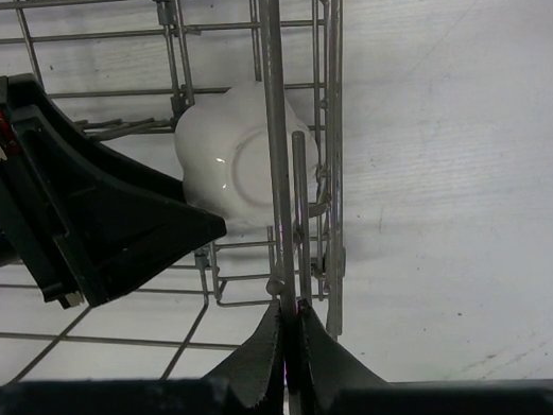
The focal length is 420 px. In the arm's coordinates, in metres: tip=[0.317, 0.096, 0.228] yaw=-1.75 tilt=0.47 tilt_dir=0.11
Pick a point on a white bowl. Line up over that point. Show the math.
White bowl: pixel (230, 168)
Spot straight below the gripper: (333, 163)
Gap right in the image ≈ -0.053 m
Gap up in the image ≈ 0.019 m
Image right, in the arm's axes = (cos(yaw), sin(yaw)) = (cos(-1.75), sin(-1.75)) = (-0.178, -0.984)
Image up, in the arm's axes = (-sin(yaw), cos(yaw)) = (0.984, -0.178)
Move = gap right · image right + gap up · image up = -0.053 · (-0.178, -0.984) + 0.019 · (0.984, -0.178) = (0.028, 0.049) m
Goal = tip + move = (0.317, 0.096) + (0.028, 0.049) = (0.345, 0.145) m
Distance to move = √(0.028² + 0.049²) = 0.056 m
Already lined up (within 0.02 m)? 0.056 ≥ 0.02, so no
